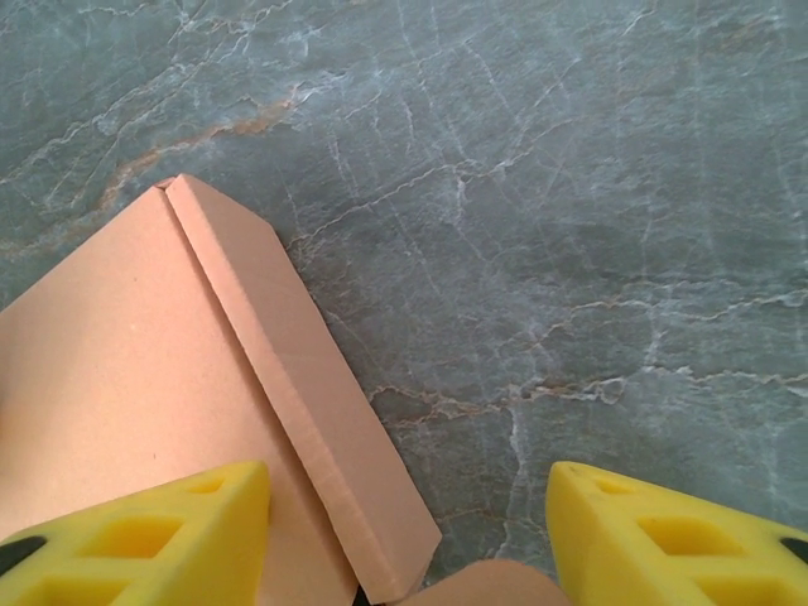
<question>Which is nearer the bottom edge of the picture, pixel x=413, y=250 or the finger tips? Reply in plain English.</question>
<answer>The finger tips are closer to the bottom edge than pixel x=413, y=250.</answer>
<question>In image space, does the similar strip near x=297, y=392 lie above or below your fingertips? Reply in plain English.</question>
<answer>The similar strip near x=297, y=392 appears above the fingertips in the 2D image.</answer>
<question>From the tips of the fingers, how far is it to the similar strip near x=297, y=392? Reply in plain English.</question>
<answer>That's about 1 inch.</answer>
